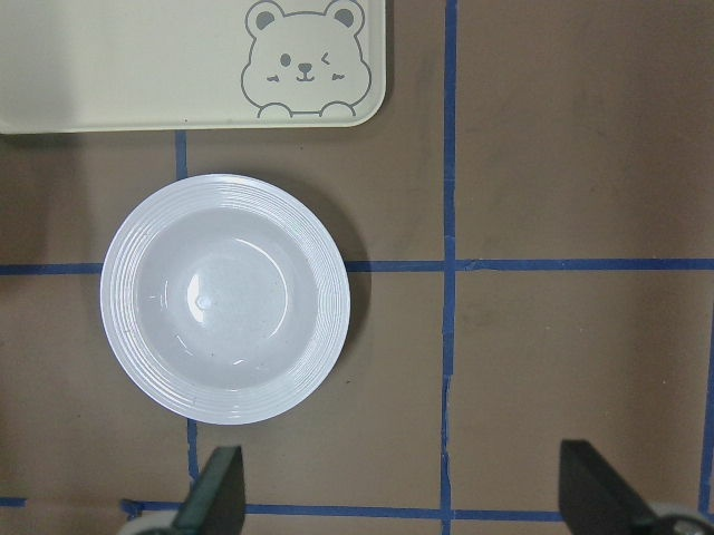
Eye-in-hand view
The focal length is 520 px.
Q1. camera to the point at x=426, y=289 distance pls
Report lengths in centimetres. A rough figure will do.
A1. 47 cm, roughly.

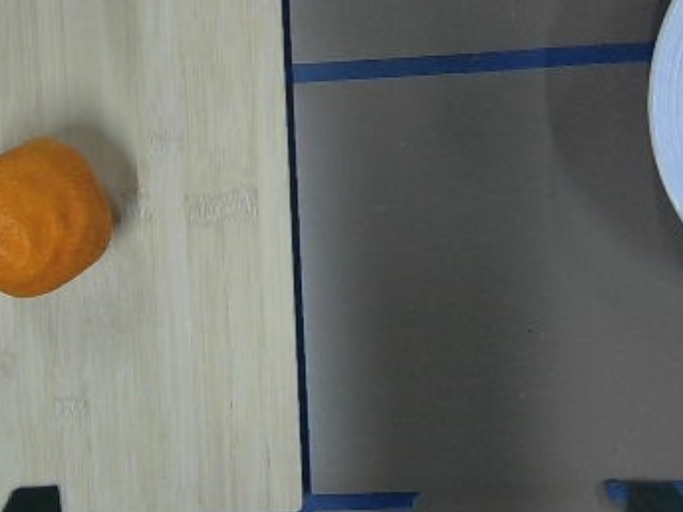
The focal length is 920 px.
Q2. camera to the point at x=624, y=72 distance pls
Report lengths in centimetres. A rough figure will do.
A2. 49 cm, roughly.

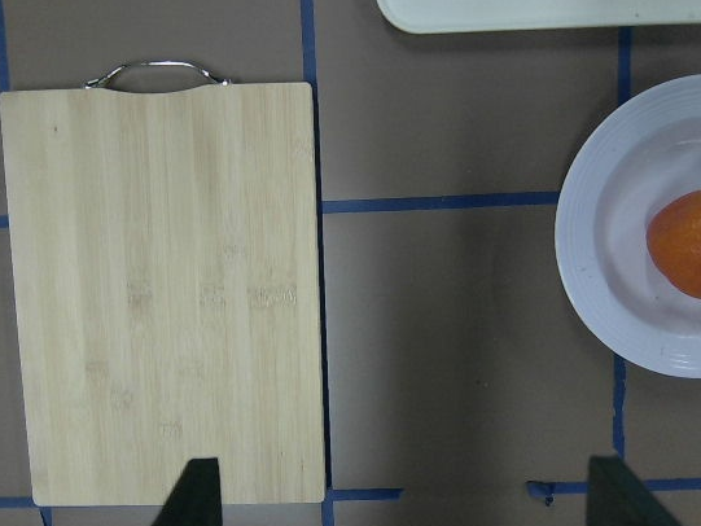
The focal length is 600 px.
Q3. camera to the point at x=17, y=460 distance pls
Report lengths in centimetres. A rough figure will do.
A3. 50 cm, roughly.

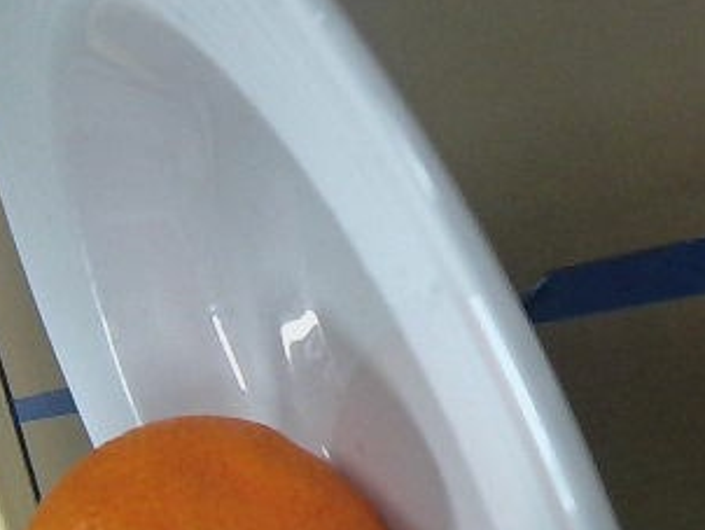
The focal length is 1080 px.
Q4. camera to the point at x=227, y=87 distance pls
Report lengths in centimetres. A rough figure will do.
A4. 20 cm, roughly.

